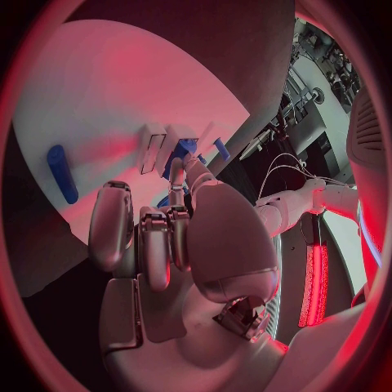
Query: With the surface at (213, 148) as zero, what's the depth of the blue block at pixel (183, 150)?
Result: around -133 mm
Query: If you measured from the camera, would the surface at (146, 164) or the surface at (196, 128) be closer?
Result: the surface at (146, 164)
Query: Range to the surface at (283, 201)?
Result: around 284 mm
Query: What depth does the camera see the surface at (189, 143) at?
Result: around 130 mm
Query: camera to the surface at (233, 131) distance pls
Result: around 268 mm
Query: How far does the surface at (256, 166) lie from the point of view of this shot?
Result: around 2146 mm
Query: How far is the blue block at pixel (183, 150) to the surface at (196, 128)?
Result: around 51 mm
